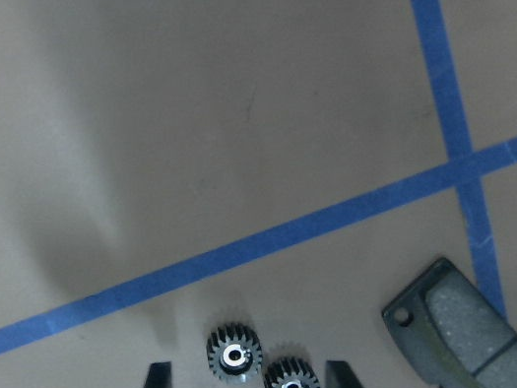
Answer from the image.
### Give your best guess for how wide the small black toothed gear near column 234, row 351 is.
Somewhere near 2.2 centimeters.

